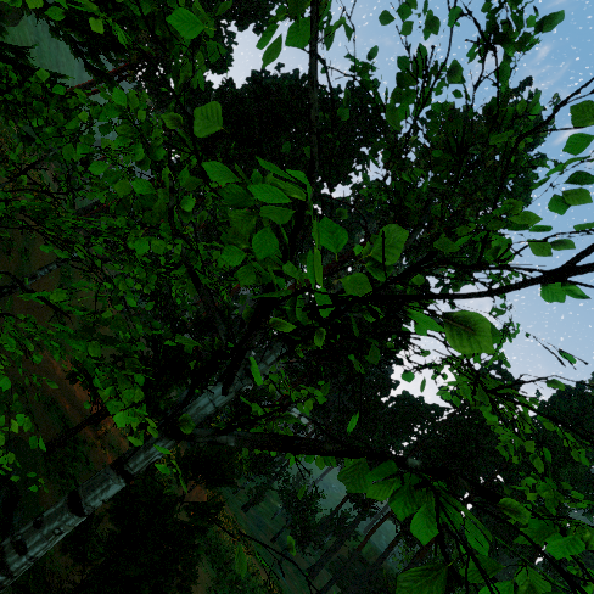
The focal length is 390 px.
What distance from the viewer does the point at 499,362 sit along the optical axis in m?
56.6

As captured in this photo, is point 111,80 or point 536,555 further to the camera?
point 536,555

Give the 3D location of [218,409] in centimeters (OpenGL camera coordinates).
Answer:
(-98, -139, -501)

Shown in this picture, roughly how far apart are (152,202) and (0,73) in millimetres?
2347

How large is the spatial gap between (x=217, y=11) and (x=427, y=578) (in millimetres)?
5693

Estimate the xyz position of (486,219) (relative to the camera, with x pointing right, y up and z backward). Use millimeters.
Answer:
(1999, 831, -4070)

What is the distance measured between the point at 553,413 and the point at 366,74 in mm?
60154

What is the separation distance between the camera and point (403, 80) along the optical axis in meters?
4.46

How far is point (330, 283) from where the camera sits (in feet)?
146

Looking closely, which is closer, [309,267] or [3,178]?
[309,267]

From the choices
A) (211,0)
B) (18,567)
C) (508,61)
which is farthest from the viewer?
(211,0)

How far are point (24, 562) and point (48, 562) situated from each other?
33.1 feet

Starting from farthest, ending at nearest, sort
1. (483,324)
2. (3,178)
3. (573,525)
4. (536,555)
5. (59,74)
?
(536,555) > (3,178) > (59,74) > (573,525) > (483,324)

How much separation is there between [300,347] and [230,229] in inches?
75.7

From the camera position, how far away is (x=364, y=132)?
44455mm

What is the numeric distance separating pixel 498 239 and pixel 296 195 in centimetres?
272

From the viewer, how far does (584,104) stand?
3.13 m

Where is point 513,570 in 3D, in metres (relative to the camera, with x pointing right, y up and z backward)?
(39.88, -49.98, -76.72)

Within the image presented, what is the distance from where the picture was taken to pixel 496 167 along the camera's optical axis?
38945 mm

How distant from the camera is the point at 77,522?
4.53m

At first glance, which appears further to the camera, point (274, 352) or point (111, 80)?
point (111, 80)

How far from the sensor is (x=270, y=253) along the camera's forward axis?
359 cm

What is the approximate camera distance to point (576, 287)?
1.49 metres
